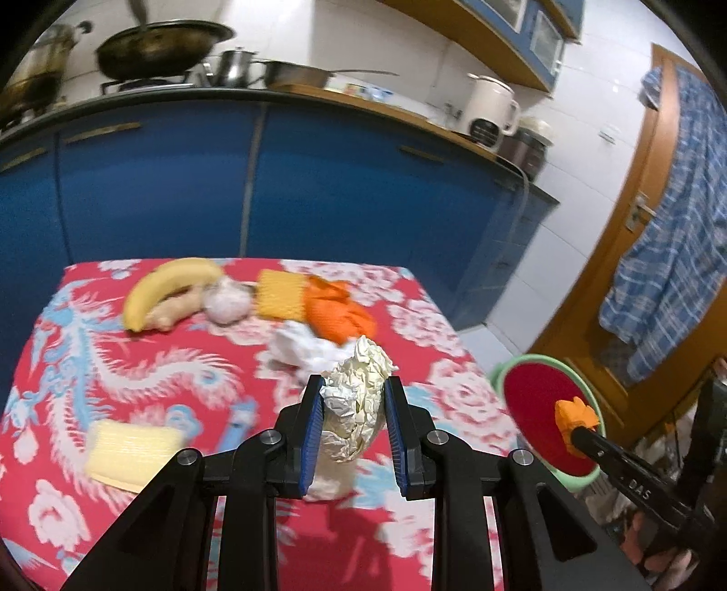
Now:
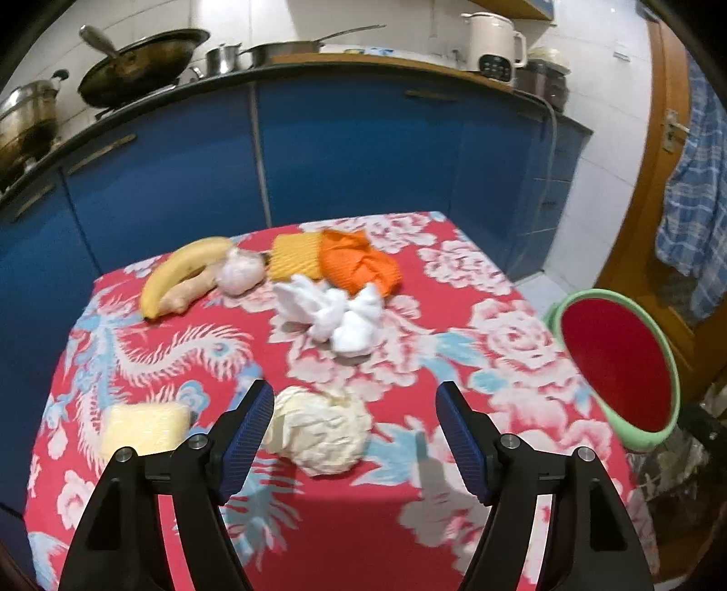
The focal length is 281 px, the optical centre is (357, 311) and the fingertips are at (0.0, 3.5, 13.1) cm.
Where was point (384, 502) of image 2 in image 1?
[363, 522]
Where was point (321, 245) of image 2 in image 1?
[306, 290]
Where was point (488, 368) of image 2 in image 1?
[442, 419]
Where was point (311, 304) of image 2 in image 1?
[305, 351]
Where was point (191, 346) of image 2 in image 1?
[177, 369]
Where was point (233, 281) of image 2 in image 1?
[224, 311]
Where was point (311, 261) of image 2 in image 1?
[298, 305]
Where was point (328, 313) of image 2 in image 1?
[320, 361]
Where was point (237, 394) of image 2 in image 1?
[231, 425]
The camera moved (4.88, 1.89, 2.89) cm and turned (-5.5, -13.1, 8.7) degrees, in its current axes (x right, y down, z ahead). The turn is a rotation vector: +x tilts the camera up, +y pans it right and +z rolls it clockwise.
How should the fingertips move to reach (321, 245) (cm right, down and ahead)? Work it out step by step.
In image 1: (306, 290)
Lens distortion: small
Corrected for the turn = (306, 290) rotated by (5.5, 13.1, -8.7) degrees = (366, 266)
Parallax in x = 366 - 321 = 45 px
Pixels from centre = 366 - 357 = 9 px
Depth = (focal length * move right - pixels from centre * move ahead) / parallax = (281 * 4.88 - 9 * 2.89) / 45 = (1371.28 - 26.01) / 45 = 1345.27 / 45 = 29.9 cm
Right of the camera = (x - centre x) * depth / focal length = (321 - 357) * 29.9 / 281 = -3.8 cm
Down from the camera = (y - centre y) * depth / focal length = (245 - 311) * 29.9 / 281 = -7.0 cm
Offset = (right, down, depth) - fingertips = (-3.8, -7.0, 29.9) - (0.0, 3.5, 13.1) = (-3.8, -10.5, 16.8) cm
Between the fingers? no
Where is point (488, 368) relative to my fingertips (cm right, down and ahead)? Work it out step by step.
In image 1: (442, 419)
Lens distortion: small
Corrected for the turn = (442, 419) rotated by (5.5, 13.1, -8.7) degrees = (530, 379)
Parallax in x = 530 - 488 = 42 px
Pixels from centre = 530 - 357 = 173 px
Depth = (focal length * move right - pixels from centre * move ahead) / parallax = (281 * 4.88 - 173 * 2.89) / 42 = (1371.28 - 499.97) / 42 = 871.31 / 42 = 20.7 cm
Right of the camera ≈ 10.6 cm
Down from the camera ≈ 4.6 cm
Offset = (right, down, depth) - fingertips = (10.6, 4.6, 20.7) - (0.0, 3.5, 13.1) = (10.6, 1.1, 7.6) cm
Between the fingers? no
